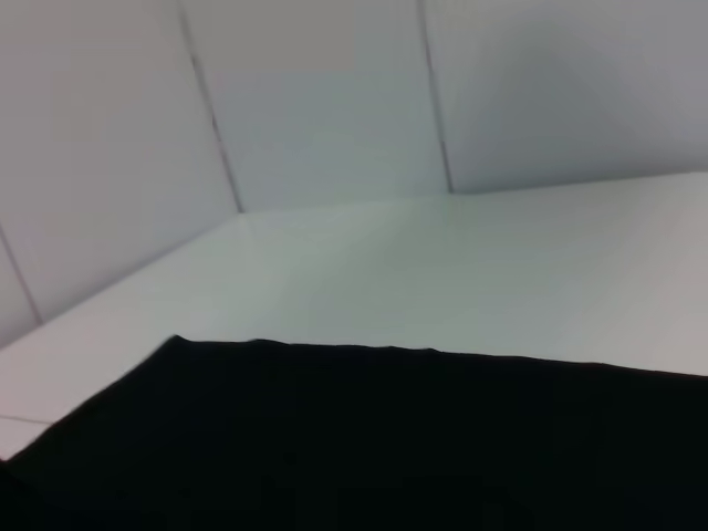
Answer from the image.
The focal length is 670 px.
Along the camera's depth axis, how much farther is pixel (89, 236) than pixel (666, 94)? [centimetres] Number only.

13.6

What's the distance between pixel (666, 94) and pixel (524, 64)? [centimetres] Number only.

17.1

Is pixel (396, 458) in excess of 90 cm from the lens?

Nope.

What distance is pixel (44, 372) from the camera at? [centimetres] Number only.

70.6

What's the camera's distance to pixel (524, 64)? [centimetres] Number only.

85.2

Find the real distance, not the image one, between pixel (44, 372) and pixel (313, 454). [centimetres] Number only.

40.1

So how far away from us is pixel (313, 454) in this picture? [centimetres] Number only.

43.9

What's the distance to pixel (133, 81) from the camera position? [centimetres] Number only.

96.8

